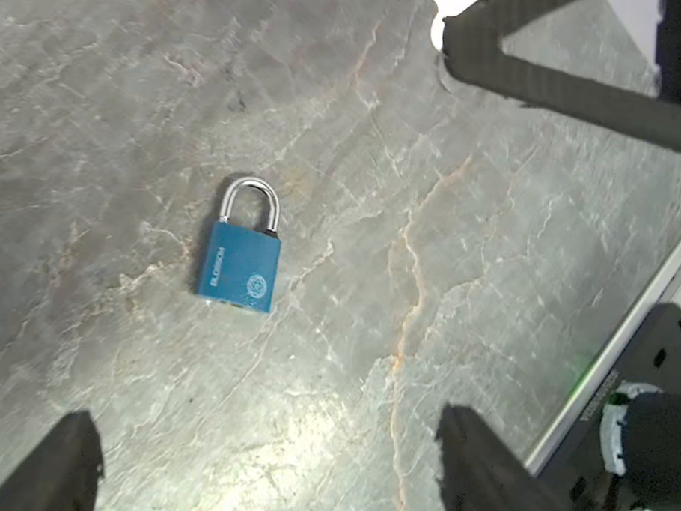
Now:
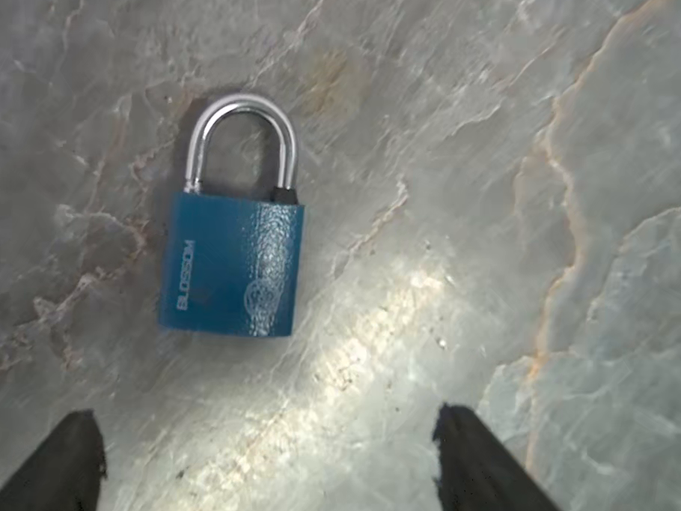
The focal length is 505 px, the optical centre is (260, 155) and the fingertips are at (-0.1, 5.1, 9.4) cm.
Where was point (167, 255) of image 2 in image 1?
[204, 257]
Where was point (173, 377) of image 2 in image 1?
[194, 336]
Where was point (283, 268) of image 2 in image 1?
[269, 272]
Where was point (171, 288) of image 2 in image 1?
[208, 273]
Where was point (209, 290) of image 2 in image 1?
[229, 277]
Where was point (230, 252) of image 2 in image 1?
[243, 257]
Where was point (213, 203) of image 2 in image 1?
[235, 229]
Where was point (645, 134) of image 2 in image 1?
[454, 240]
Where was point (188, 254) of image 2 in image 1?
[219, 255]
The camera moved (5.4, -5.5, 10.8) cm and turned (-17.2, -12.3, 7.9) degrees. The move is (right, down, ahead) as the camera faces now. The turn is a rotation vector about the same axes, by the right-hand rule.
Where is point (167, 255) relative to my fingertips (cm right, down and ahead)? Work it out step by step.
In image 1: (204, 257)
Lens distortion: small
Without the rotation = (204, 257) rotated by (17.2, 12.3, -7.9) degrees = (317, 103)
Parallax in y = 103 - 255 = -152 px
Pixels from centre = 103 - 155 = -52 px
Depth = (focal length · move down - pixels from centre · move ahead) / parallax = (505 · (-5.5) - (-52) · 10.8) / (-152) = (-2777.5 - (-561.6)) / (-152) = -2215.9 / (-152) = 14.6 cm
Right of the camera ≈ -2.7 cm
Down from the camera ≈ 2.7 cm
From the fingertips = (right, down, depth) - fingertips = (-2.7, 2.7, 14.6) - (-0.1, 5.1, 9.4) = (-2.6, -2.4, 5.2) cm
Would closing now pinch that exact spot? no
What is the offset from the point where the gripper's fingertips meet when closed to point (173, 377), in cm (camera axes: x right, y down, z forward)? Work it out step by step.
In image 1: (194, 336)
Lens distortion: small
Without the rotation = (194, 336) rotated by (17.2, 12.3, -7.9) degrees = (318, 177)
Parallax in y = 177 - 377 = -200 px
Pixels from centre = 177 - 155 = 22 px
Depth = (focal length · move down - pixels from centre · move ahead) / parallax = (505 · (-5.5) - 22 · 10.8) / (-200) = (-2777.5 - 237.6) / (-200) = -3015.1 / (-200) = 15.1 cm
Right of the camera ≈ -2.6 cm
Down from the camera ≈ 6.2 cm
From the fingertips = (right, down, depth) - fingertips = (-2.6, 6.2, 15.1) - (-0.1, 5.1, 9.4) = (-2.5, 1.1, 5.7) cm
Would closing now pinch that exact spot? no
